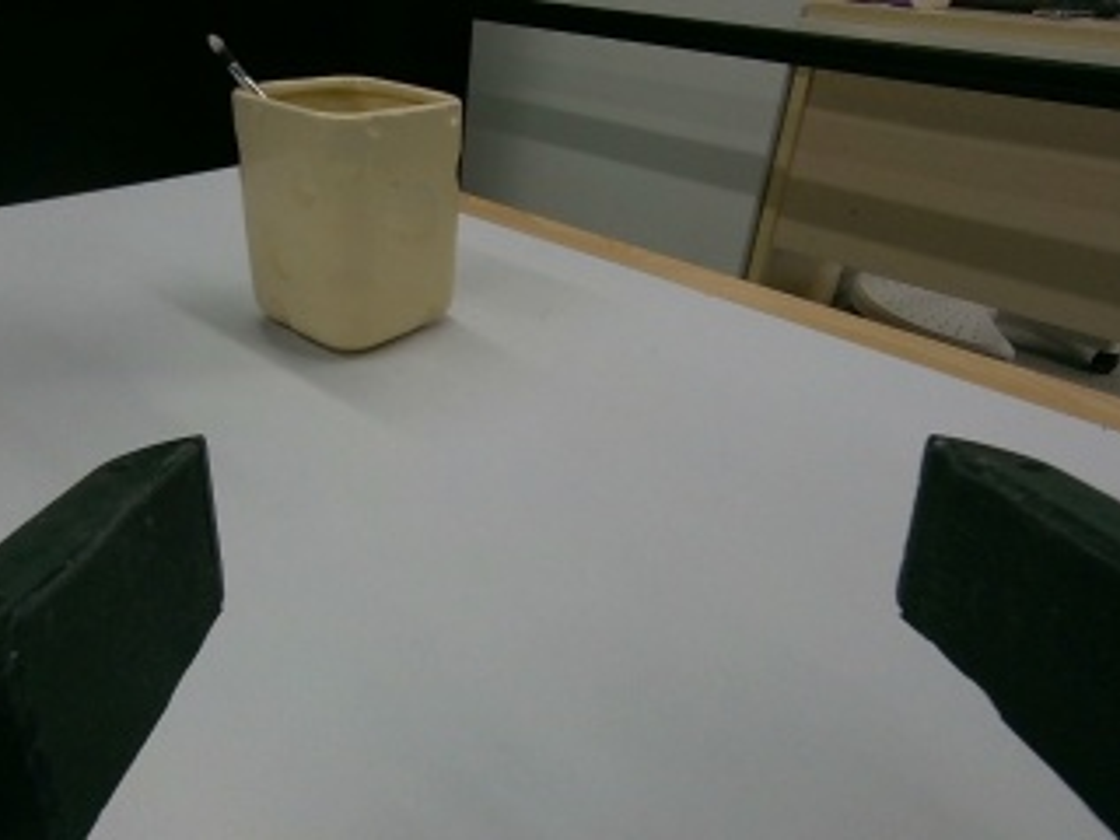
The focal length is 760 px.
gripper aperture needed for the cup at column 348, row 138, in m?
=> 0.097 meters
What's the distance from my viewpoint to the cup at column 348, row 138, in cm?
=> 30.3 centimeters
